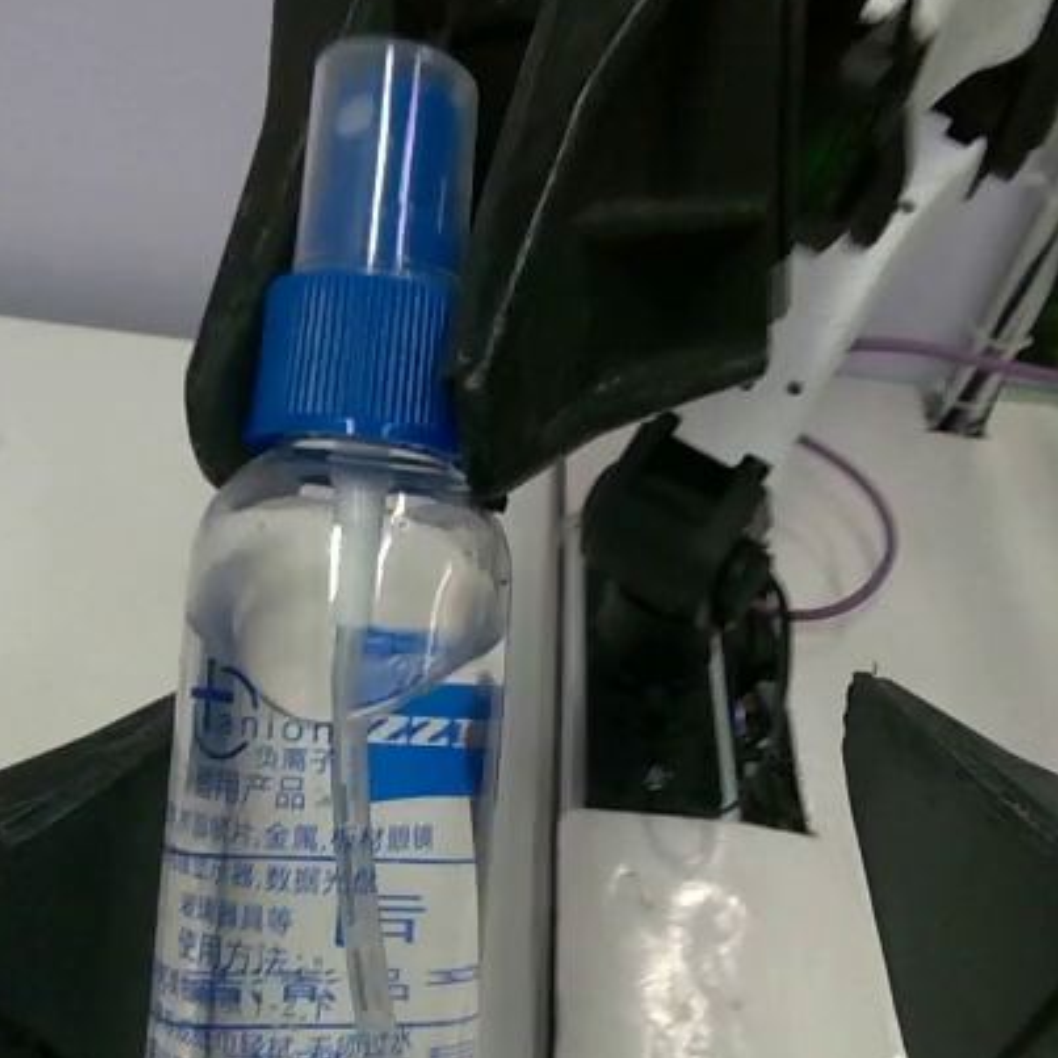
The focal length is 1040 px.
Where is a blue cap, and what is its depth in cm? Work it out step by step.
Location: (363, 313)
Opposite edges: (297, 242), (460, 252)
Span in the image = sqrt((460 - 297)**2 + (252 - 242)**2) = 163 px
Physical span ~ 1.6 cm
Distance = focal length * physical span / span in the image = 1040 * 1.6 / 163 = 10.2 cm
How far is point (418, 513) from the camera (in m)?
0.093
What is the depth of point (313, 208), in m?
0.101
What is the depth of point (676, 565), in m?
0.456
